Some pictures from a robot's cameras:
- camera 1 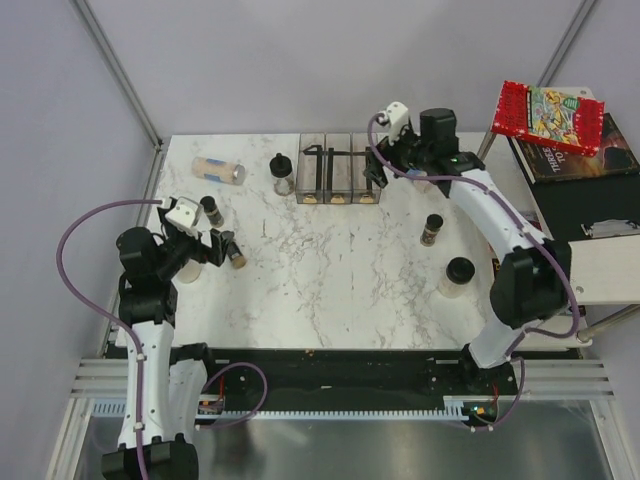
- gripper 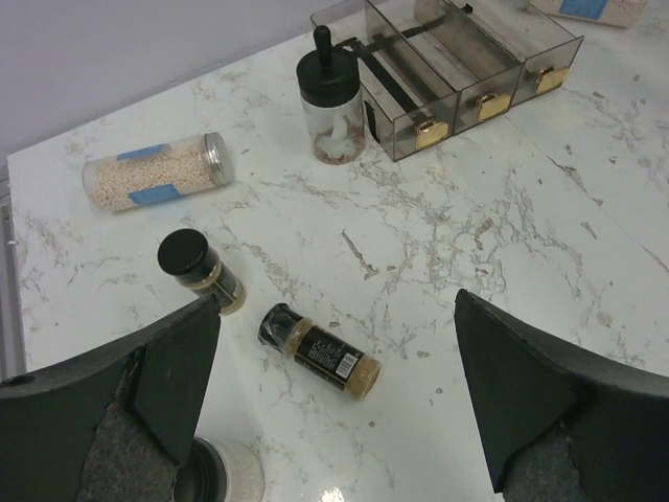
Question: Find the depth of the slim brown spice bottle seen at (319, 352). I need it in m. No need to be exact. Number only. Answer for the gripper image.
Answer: 0.34

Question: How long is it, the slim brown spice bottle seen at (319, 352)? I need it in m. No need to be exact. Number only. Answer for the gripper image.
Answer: 0.11

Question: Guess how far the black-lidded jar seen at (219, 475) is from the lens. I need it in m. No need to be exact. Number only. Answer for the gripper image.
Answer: 0.25

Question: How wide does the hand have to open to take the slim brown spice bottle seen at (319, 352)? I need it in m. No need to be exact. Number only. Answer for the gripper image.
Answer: 0.03

